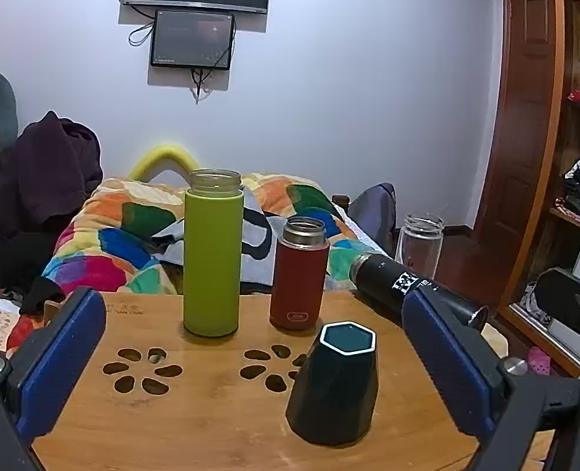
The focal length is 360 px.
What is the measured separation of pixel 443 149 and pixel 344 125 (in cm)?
78.4

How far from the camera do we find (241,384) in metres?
0.324

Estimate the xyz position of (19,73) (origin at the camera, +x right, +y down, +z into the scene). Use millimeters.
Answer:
(-1403, -801, 1335)

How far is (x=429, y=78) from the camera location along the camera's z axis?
6.594 feet

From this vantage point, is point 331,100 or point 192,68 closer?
point 192,68

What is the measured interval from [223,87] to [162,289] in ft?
4.504

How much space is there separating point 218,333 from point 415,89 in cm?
209.7

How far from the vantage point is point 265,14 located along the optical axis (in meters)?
1.606

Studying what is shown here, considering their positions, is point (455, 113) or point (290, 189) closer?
point (290, 189)

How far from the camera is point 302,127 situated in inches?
75.33

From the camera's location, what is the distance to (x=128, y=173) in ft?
5.733

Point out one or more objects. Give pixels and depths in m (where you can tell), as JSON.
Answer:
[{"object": "dark green faceted cup", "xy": [334, 385], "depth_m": 0.248}, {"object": "red flask", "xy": [299, 274], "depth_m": 0.399}, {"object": "tall lime-green bottle", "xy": [213, 254], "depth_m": 0.360}, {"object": "black bottle", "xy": [407, 286]}, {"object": "round wooden table", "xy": [197, 441], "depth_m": 0.248}]

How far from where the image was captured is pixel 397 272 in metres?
0.465

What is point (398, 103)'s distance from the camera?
2.019m

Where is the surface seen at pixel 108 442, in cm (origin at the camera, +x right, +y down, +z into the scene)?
(-13.6, 17.1, 22.5)

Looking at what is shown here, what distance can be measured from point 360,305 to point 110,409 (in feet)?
1.154

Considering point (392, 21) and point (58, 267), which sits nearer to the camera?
point (58, 267)

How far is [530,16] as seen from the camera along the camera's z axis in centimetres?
168.3
